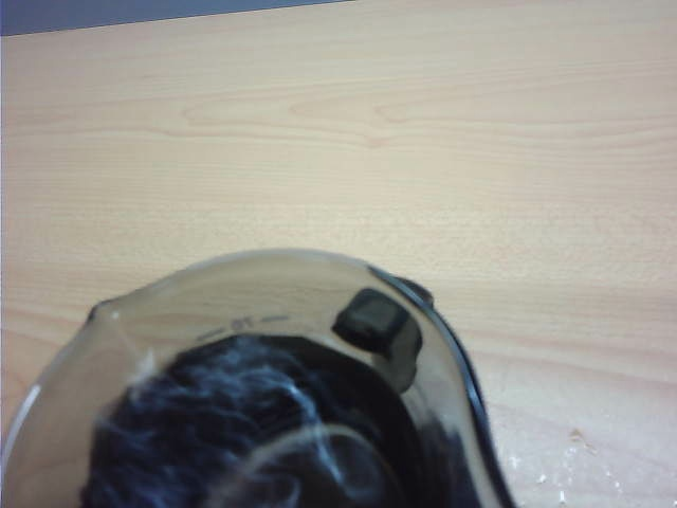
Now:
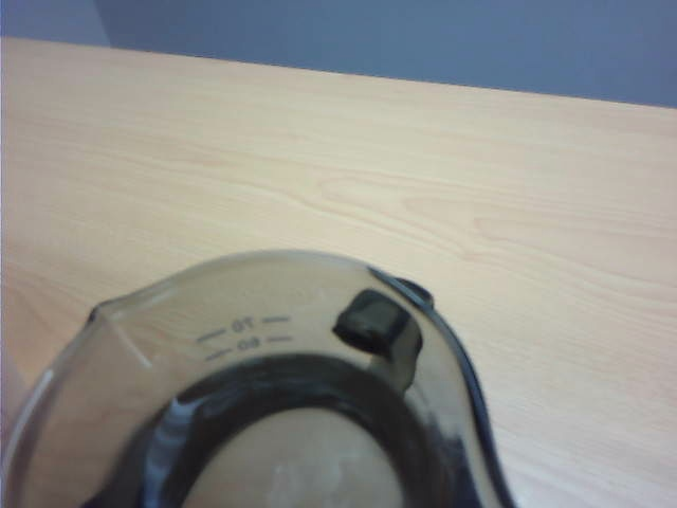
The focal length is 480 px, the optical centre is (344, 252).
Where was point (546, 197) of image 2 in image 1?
[450, 73]
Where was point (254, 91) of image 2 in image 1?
[101, 47]
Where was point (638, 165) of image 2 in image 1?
[540, 28]
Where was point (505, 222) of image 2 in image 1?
[410, 104]
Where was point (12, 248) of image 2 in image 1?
out of view
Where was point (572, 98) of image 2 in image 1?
out of view
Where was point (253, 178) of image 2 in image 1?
[101, 123]
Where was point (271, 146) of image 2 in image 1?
[123, 90]
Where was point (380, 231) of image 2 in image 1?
[264, 142]
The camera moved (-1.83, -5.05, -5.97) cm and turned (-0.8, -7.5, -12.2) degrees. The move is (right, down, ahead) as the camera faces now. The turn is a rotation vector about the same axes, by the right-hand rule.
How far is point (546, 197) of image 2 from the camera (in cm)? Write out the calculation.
In image 1: (450, 73)
Lens distortion: small
Without the rotation = (450, 73) rotated by (0.8, 7.5, 12.2) degrees = (557, 92)
Disparity in y = 92 - 197 = -105 px
Pixels from centre = 92 - 252 = -160 px
Depth = (focal length * move down - pixels from centre * move ahead) / disparity = (480 * (-5.05) - (-160) * (-5.97)) / (-105) = (-2424 - 955.2) / (-105) = -3379.2 / (-105) = 32.2 cm
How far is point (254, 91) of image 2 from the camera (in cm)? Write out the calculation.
In image 1: (101, 47)
Lens distortion: small
Without the rotation = (101, 47) rotated by (0.8, 7.5, 12.2) degrees = (220, 11)
Disparity in y = 11 - 91 = -80 px
Pixels from centre = 11 - 252 = -241 px
Depth = (focal length * move down - pixels from centre * move ahead) / disparity = (480 * (-5.05) - (-241) * (-5.97)) / (-80) = (-2424 - 1438.77) / (-80) = -3862.77 / (-80) = 48.3 cm
